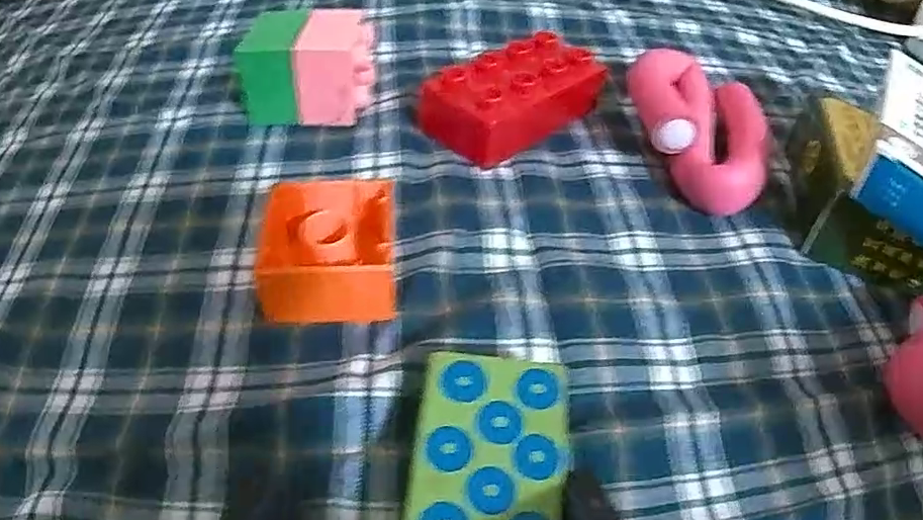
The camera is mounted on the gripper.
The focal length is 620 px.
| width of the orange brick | 3.1 centimetres |
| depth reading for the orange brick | 13.7 centimetres |
